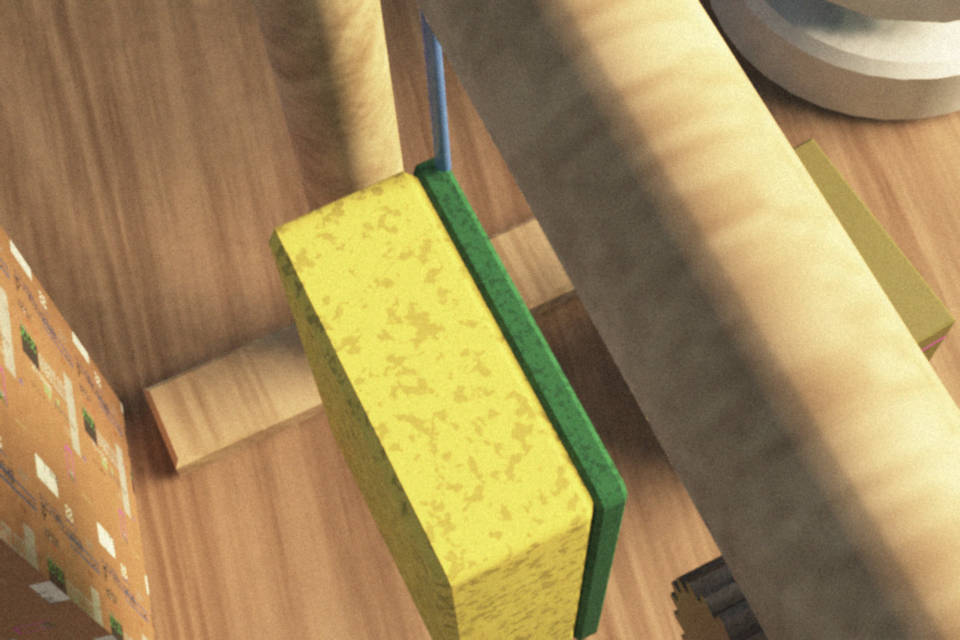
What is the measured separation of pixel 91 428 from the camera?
1.532ft

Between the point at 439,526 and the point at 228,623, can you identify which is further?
the point at 228,623

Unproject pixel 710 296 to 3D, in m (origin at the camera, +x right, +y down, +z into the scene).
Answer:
(0.022, -0.002, 0.152)

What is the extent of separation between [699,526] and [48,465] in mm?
211

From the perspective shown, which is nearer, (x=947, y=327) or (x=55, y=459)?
(x=55, y=459)

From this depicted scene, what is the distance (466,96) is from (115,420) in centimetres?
17.1

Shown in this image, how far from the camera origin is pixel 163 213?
1.826 ft

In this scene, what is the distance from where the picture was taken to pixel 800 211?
156 millimetres

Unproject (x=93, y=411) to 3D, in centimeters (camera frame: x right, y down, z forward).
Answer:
(-11.6, 2.7, 47.6)

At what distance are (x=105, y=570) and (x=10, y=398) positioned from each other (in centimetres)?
8.5

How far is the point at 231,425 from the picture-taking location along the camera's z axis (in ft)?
1.68

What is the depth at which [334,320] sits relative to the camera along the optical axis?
0.914 ft

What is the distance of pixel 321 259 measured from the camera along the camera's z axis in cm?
28.3

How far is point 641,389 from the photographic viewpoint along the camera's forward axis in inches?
6.26

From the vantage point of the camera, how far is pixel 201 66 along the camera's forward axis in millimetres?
579

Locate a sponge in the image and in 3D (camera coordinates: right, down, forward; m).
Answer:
(453, 412), at (-0.005, 0.016, 0.271)

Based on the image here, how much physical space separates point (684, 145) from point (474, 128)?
414 mm

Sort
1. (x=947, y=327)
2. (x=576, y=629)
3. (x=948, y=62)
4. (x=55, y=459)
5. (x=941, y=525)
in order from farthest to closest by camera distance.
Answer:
(x=948, y=62) → (x=947, y=327) → (x=55, y=459) → (x=576, y=629) → (x=941, y=525)
